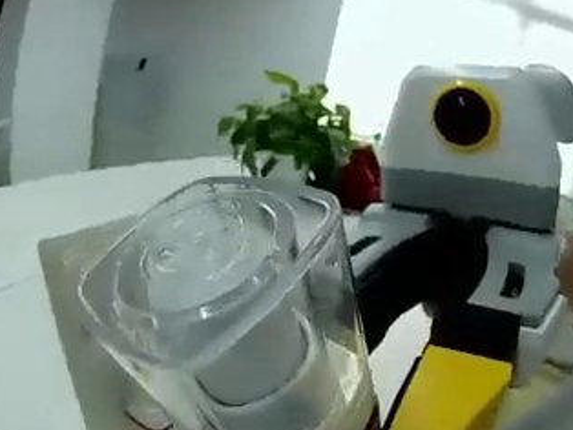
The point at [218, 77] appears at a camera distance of 290 centimeters.
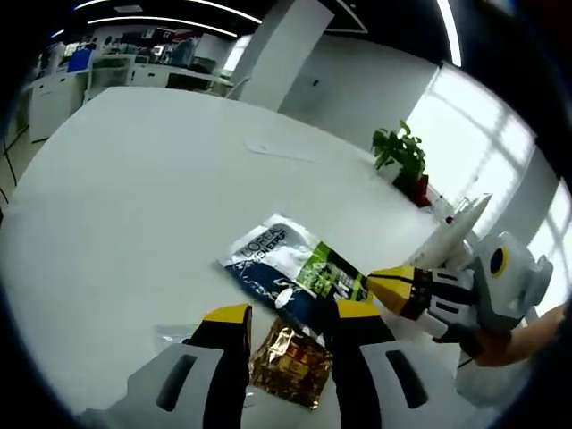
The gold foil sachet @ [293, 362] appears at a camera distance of 11 centimeters.
